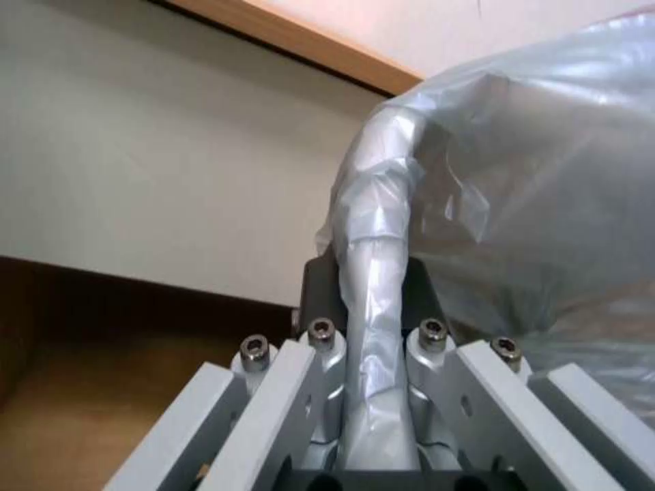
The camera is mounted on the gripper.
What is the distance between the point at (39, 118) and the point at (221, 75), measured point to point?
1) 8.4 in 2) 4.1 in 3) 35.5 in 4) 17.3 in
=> 2)
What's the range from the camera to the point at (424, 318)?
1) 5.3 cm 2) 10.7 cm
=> 2)
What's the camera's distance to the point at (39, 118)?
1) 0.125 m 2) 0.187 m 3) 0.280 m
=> 2)
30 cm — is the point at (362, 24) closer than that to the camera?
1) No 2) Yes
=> 1)
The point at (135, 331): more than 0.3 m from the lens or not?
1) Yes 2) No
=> 1)
